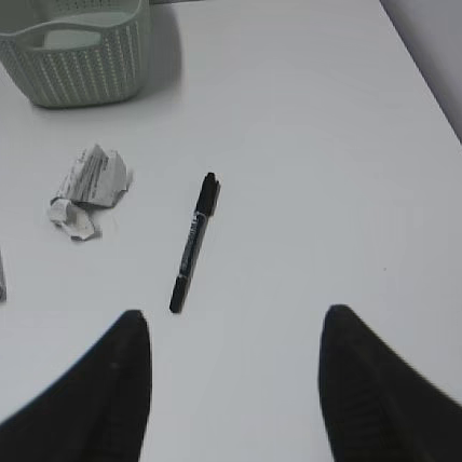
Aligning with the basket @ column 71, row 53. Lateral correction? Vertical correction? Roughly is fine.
left 5 inches; up 1 inch

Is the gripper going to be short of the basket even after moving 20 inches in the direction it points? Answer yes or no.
no

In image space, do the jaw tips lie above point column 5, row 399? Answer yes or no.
yes

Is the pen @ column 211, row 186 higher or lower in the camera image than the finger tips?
higher

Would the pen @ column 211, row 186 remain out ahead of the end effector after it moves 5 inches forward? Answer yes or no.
yes

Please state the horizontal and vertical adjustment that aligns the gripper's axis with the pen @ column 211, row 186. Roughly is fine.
left 1 inch; down 3 inches

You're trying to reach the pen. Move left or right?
left

